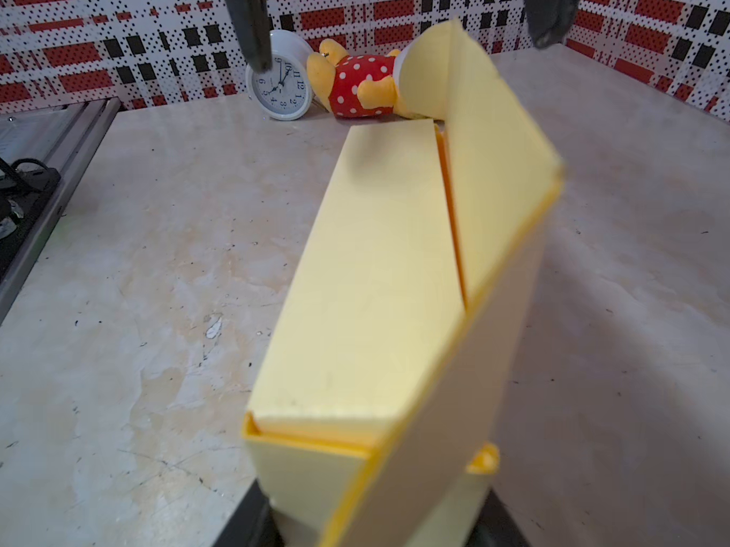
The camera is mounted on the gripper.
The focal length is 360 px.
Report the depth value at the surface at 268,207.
34.0 cm.

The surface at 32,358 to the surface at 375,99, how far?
37.1 cm.

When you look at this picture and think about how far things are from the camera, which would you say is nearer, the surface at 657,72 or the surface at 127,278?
The surface at 127,278.

